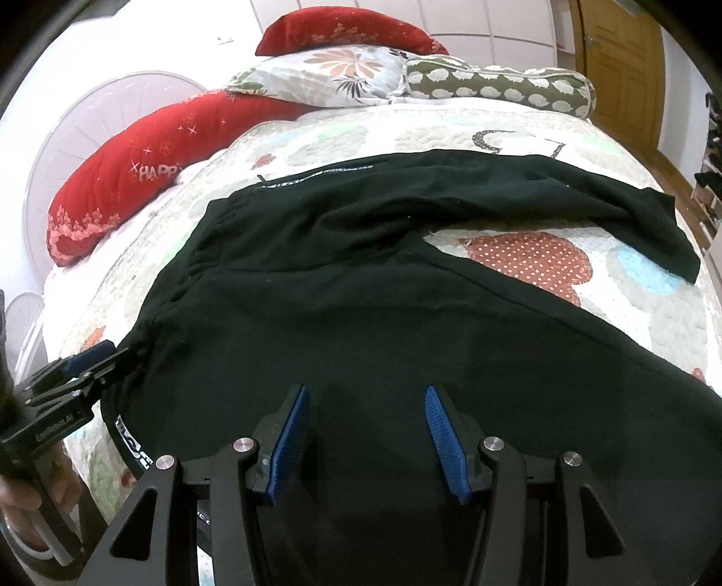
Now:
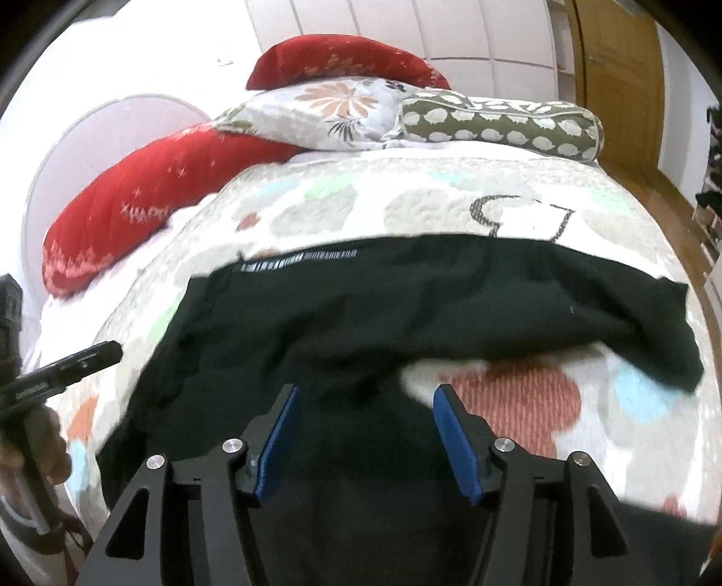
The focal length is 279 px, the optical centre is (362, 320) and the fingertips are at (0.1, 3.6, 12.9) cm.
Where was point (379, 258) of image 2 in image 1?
[393, 166]
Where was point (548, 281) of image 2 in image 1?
[546, 178]
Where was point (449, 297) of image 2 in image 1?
[458, 182]
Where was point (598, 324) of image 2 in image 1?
[593, 203]
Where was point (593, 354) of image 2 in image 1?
[594, 234]
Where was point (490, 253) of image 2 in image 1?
[493, 162]
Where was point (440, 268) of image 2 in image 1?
[448, 167]
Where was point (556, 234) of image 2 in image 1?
[550, 156]
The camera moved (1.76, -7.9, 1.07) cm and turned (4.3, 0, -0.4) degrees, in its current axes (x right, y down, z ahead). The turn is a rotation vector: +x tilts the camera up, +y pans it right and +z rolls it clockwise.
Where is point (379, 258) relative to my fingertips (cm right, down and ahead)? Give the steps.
In image 1: (393, 166)
Lens distortion: too large to triangulate
Depth ~ 24.9 cm
Right of the camera ~ 1.6 cm
Down from the camera ~ -5.7 cm
From the fingertips = (right, down, depth) - fingertips = (1.6, -5.7, 24.9) - (0.1, 3.6, 12.9) = (1.5, -9.3, 12.0) cm
Is that point where the fingertips would close? no
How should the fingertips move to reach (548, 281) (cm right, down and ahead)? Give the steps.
In image 1: (546, 178)
Lens distortion: too large to triangulate
Depth ~ 17.9 cm
Right of the camera ~ 14.3 cm
Down from the camera ~ -3.0 cm
From the fingertips = (right, down, depth) - fingertips = (14.3, -3.0, 17.9) - (0.1, 3.6, 12.9) = (14.2, -6.6, 5.0) cm
Is that point where the fingertips would close? no
